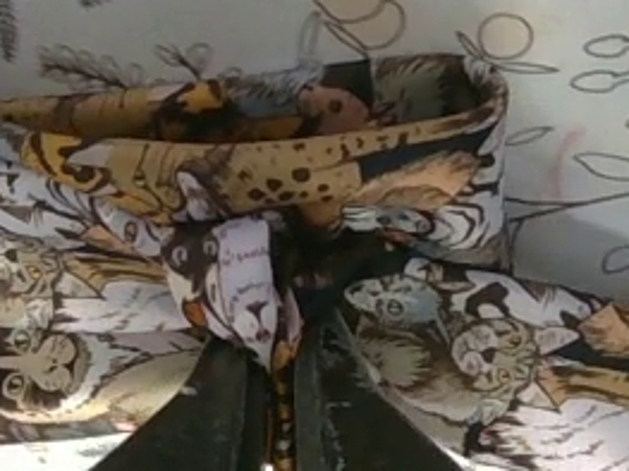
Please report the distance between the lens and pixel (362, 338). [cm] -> 14.9
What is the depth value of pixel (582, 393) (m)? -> 0.155
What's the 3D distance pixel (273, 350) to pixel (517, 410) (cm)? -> 4.9
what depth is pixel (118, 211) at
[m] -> 0.138
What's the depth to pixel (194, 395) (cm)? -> 10.7
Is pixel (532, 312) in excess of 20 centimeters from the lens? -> No
